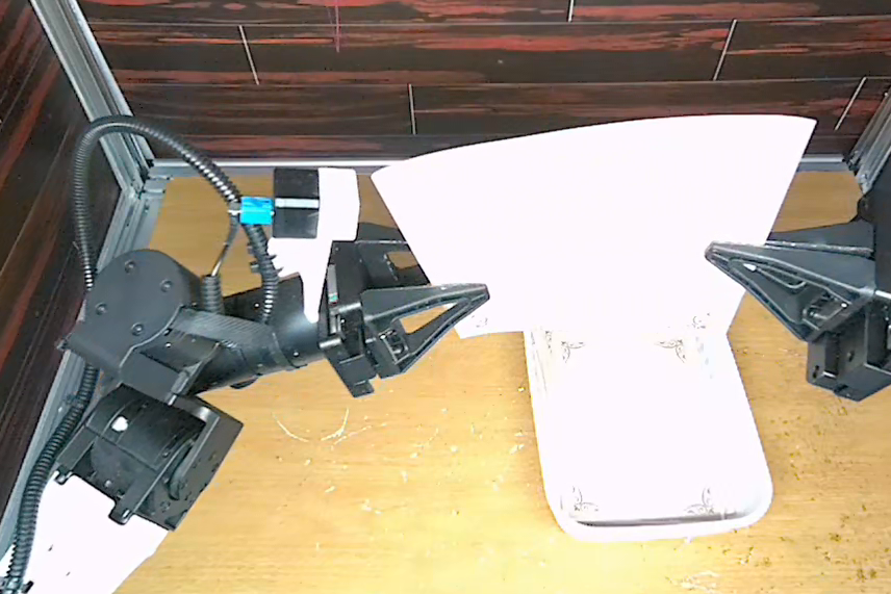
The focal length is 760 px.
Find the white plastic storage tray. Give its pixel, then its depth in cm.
(651, 432), 86.6 cm
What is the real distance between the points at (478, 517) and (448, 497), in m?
0.042
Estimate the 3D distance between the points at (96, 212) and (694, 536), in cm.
95.5
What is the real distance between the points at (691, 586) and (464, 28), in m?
0.743
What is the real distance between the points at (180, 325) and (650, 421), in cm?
61.5
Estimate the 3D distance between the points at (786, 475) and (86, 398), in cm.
77.3
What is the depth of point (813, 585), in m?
0.829
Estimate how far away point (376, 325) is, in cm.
44.7
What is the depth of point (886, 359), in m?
0.375
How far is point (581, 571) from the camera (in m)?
0.839
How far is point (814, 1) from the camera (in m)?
1.027
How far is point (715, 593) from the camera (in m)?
0.828
